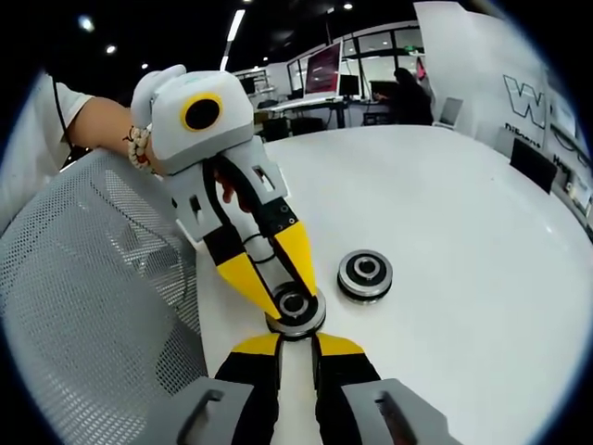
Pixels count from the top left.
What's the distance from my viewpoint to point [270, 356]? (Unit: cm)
Point [270, 356] appears at a camera distance of 8.1 cm.
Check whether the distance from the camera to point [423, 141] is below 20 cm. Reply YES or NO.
NO.
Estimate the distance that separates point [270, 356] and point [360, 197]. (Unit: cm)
distance from point [270, 356] to point [360, 197] is roughly 22.0 cm
